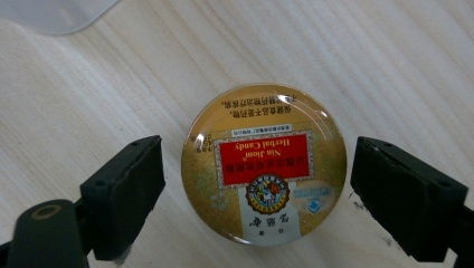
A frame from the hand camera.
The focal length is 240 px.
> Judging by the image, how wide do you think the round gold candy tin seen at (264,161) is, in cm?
My estimate is 6.0 cm.
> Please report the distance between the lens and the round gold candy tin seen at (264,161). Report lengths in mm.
Somewhere near 99 mm.
